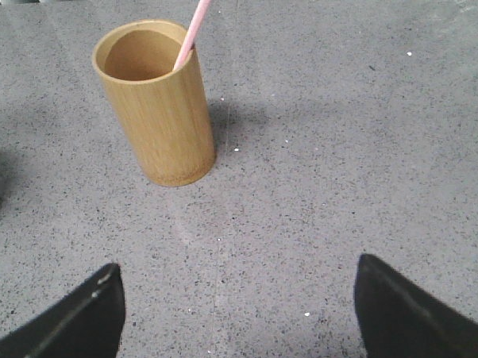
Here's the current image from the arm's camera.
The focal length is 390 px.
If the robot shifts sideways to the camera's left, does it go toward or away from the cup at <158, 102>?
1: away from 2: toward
2
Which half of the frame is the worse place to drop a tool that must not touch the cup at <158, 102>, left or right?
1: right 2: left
2
